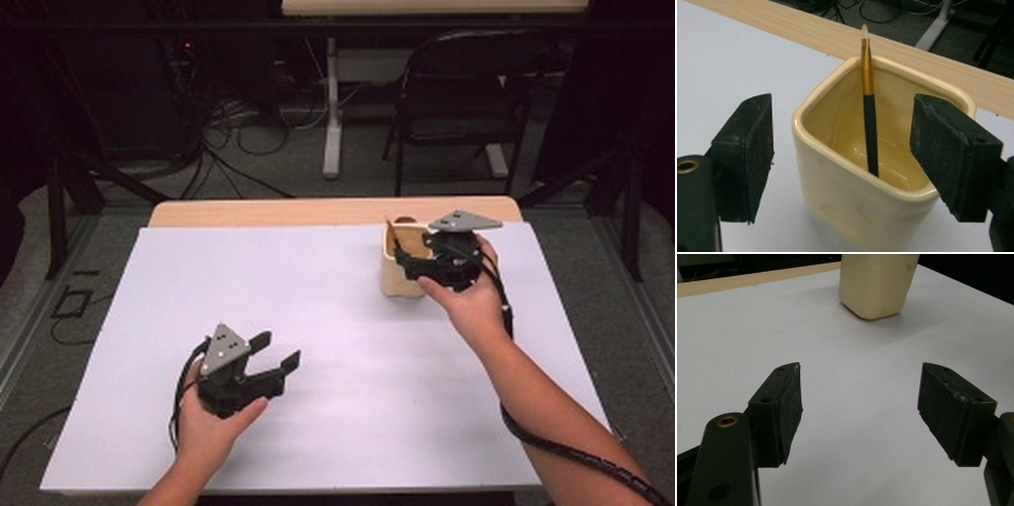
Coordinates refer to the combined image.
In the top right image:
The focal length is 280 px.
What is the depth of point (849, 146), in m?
0.218
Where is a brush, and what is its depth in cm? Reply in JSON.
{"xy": [866, 103], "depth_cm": 17.5}
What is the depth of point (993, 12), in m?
1.639
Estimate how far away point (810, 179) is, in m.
0.161
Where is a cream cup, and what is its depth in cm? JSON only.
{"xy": [869, 200], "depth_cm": 13.0}
